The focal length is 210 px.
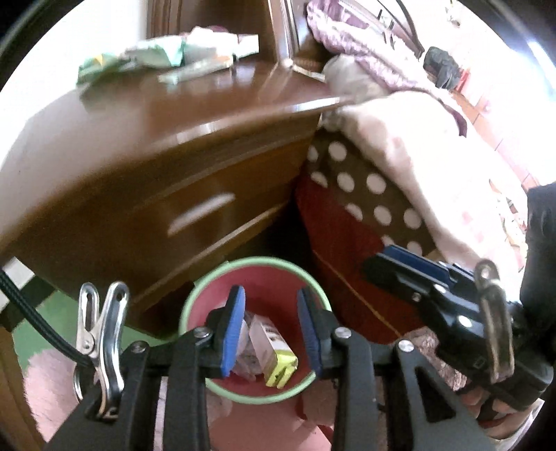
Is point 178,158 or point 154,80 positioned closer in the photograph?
point 178,158

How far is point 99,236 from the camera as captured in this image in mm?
143

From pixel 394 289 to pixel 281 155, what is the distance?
0.226m

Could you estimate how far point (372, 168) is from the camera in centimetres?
28.1

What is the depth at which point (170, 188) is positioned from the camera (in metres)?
0.175

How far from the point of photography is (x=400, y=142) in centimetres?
22.8

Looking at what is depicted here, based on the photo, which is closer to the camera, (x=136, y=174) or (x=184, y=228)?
(x=136, y=174)

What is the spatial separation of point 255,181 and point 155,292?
22.5 centimetres

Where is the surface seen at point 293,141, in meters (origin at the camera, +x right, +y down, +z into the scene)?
(0.032, -0.128, 0.265)

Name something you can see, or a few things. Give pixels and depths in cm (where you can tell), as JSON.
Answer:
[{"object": "crumpled clear plastic bag", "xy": [246, 363]}, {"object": "dark wooden nightstand", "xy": [146, 194], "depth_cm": 15.7}, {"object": "pale cover", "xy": [434, 167], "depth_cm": 22.1}, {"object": "polka-dot blanket", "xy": [365, 194], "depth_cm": 30.1}, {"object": "drawer handle", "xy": [202, 213], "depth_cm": 24.4}, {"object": "pink rug", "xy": [45, 382]}]

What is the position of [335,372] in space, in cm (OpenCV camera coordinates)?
(2.3, 4.8, 6.2)

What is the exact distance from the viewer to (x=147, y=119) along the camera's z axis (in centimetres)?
11.6

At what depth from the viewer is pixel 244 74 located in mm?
205

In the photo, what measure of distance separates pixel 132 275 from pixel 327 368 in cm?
24.5

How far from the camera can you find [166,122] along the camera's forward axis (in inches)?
4.54

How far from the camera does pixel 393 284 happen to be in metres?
0.104

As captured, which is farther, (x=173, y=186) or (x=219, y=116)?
(x=173, y=186)

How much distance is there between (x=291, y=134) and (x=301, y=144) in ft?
0.132
